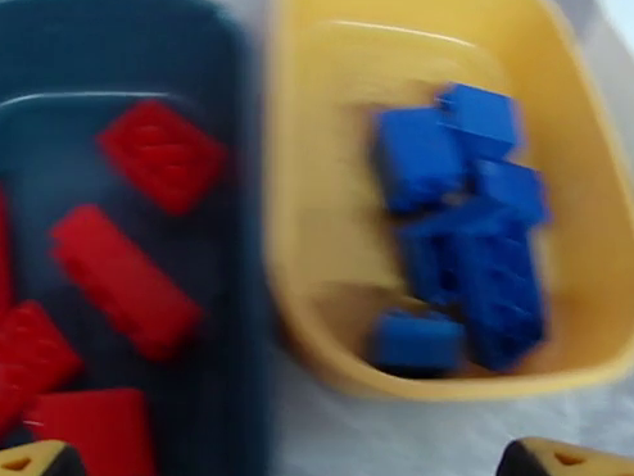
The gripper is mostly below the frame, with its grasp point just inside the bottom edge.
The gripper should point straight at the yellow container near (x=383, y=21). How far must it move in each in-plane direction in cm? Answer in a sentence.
In the wrist camera view, aligning the jaws with the yellow container takes a move of 5.2 centimeters right and 4.2 centimeters up.
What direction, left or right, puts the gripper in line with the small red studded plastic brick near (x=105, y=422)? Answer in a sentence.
The lateral correction needed for the small red studded plastic brick near (x=105, y=422) is to the left.
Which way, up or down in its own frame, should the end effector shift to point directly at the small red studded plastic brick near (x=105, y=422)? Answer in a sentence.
In the gripper frame, the vertical direction toward the small red studded plastic brick near (x=105, y=422) is down.
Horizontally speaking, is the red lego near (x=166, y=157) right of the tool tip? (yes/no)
No
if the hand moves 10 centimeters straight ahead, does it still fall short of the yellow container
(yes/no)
Yes
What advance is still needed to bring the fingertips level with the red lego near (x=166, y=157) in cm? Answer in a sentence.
The gripper's remaining advance to be level with the red lego near (x=166, y=157) is 16.0 centimeters.
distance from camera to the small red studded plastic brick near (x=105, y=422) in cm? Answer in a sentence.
The picture puts the small red studded plastic brick near (x=105, y=422) at a depth of 16.3 centimeters.
